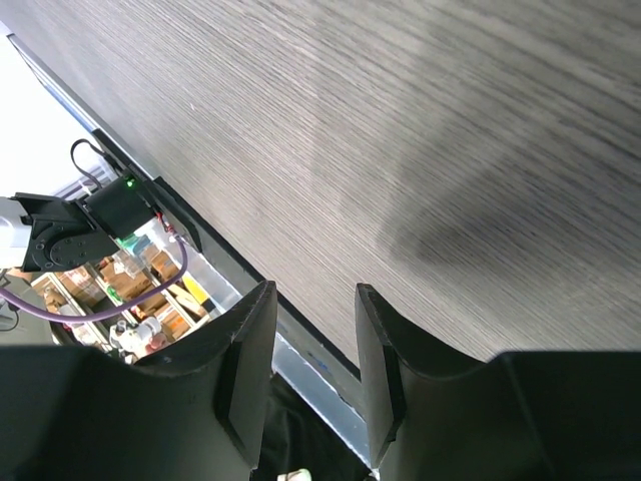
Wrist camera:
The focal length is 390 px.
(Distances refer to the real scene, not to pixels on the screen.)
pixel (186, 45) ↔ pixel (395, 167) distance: 109 millimetres.
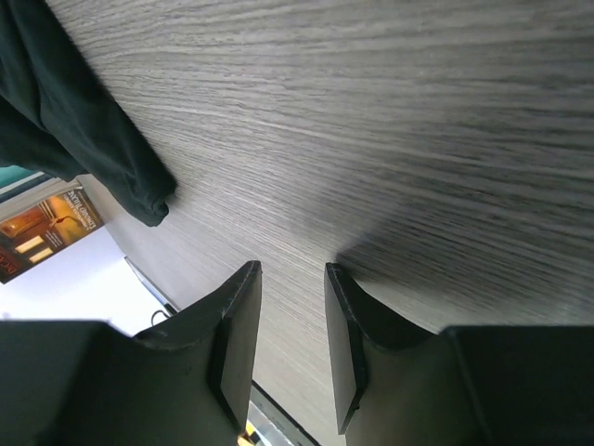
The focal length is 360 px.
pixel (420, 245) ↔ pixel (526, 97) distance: 51 millimetres.
